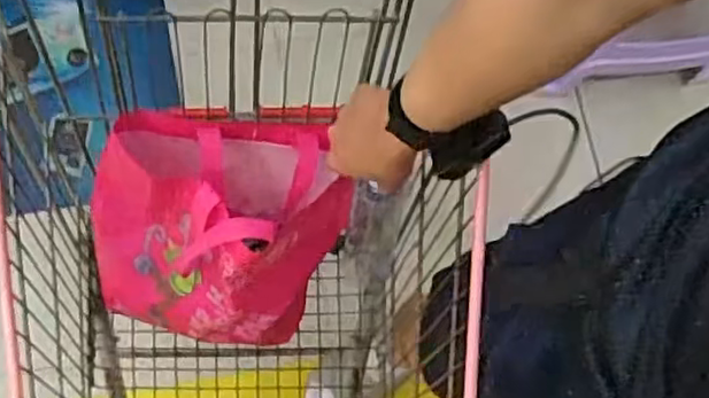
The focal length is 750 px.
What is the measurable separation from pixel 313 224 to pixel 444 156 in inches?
7.72

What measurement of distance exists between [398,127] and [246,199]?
0.307 m

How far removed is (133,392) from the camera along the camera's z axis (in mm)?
915

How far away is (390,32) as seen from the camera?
0.716 meters

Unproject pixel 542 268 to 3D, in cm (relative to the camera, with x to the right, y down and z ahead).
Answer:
(12.7, 5.0, 54.3)

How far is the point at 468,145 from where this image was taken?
63.7cm

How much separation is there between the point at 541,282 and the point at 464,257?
0.145 m

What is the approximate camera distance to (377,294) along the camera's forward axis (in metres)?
1.006

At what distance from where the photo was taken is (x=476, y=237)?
66.1cm

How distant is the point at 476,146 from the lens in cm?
64.1

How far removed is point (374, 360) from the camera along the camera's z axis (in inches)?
38.57

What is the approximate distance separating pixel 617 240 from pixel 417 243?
384 mm

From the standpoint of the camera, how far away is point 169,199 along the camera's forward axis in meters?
0.782

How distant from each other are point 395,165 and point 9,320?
369mm

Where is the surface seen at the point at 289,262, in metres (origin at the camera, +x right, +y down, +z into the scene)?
(-0.072, 0.068, 0.796)

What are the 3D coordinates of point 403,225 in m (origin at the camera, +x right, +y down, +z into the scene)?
(0.054, 0.033, 0.897)

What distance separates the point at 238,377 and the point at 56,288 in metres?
0.281

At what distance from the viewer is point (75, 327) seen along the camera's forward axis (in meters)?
0.817
